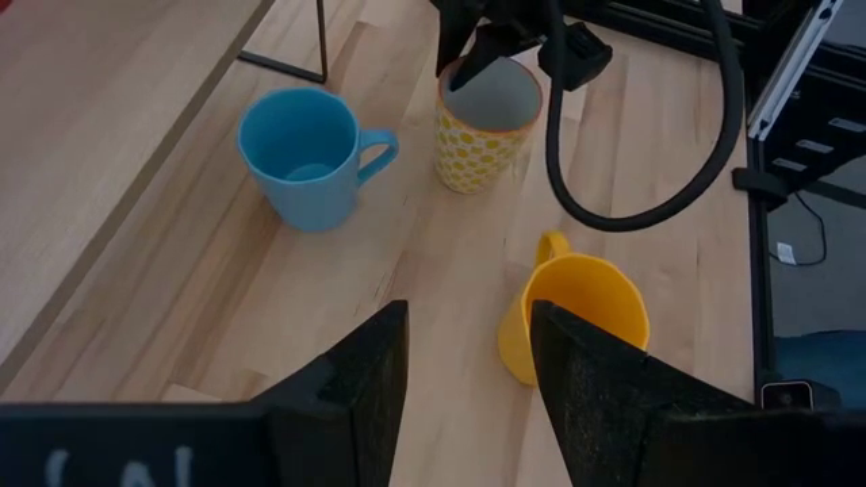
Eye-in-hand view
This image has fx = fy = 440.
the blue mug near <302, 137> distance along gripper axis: 0.28 meters
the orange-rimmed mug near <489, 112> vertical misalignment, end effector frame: up 0.04 meters
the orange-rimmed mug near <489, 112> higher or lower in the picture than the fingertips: higher
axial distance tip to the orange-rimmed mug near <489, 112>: 0.29 meters
